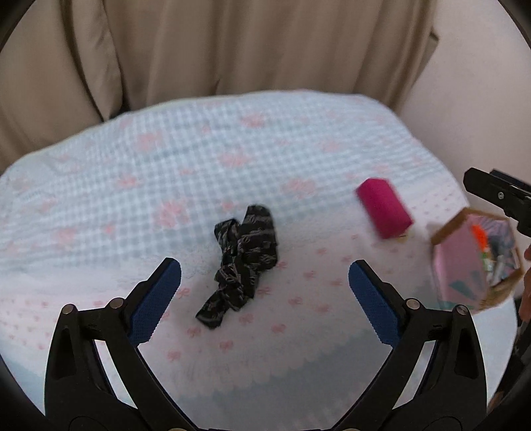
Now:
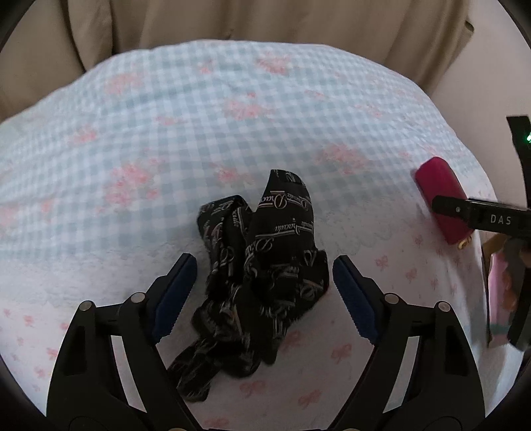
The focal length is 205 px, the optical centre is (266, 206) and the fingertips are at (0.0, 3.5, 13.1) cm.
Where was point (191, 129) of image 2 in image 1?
[202, 177]
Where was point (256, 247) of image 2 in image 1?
[242, 241]
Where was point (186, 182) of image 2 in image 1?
[205, 211]
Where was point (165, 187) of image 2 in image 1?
[193, 215]
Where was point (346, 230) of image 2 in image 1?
[296, 233]
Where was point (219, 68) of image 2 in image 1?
[215, 128]
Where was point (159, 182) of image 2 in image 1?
[189, 213]
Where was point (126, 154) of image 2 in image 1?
[165, 196]
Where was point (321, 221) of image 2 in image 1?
[281, 229]
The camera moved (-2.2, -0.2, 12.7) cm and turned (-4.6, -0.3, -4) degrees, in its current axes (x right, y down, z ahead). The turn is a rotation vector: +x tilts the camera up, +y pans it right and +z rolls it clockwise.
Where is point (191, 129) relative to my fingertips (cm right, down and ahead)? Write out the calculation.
In image 1: (202, 177)
Lens distortion: too large to triangulate
Estimated depth ≈ 17.4 cm
Right of the camera ≈ -7.0 cm
Down from the camera ≈ -7.2 cm
Offset = (right, down, depth) - fingertips = (-7.0, -7.2, 17.4) - (0.0, 3.5, 13.1) = (-7.0, -10.7, 4.3) cm
If I closed now, would that point be between the fingertips? no
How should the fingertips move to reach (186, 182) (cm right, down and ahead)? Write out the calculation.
In image 1: (205, 211)
Lens distortion: small
Corrected for the turn = (205, 211) rotated by (4.6, 0.3, 4) degrees = (206, 190)
Shift in x = 206 - 186 = 20 px
Pixels from centre = 206 - 266 = -60 px
Depth = (focal length · move right - pixels from centre · move ahead) / shift = (205 · (-2.2) - (-60) · 12.7) / 20 = (-451 - (-762)) / 20 = 311 / 20 = 15.6 cm
Right of the camera ≈ -6.4 cm
Down from the camera ≈ -2.0 cm
Offset = (right, down, depth) - fingertips = (-6.4, -2.0, 15.6) - (0.0, 3.5, 13.1) = (-6.4, -5.5, 2.5) cm
If I closed now, would that point be between the fingertips? no
